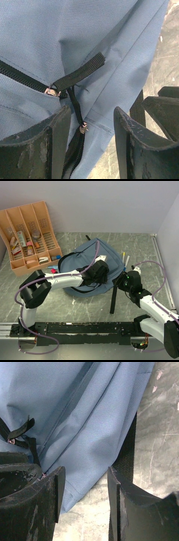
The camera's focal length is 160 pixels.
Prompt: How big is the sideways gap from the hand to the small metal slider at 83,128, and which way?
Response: 0.9 cm to the left

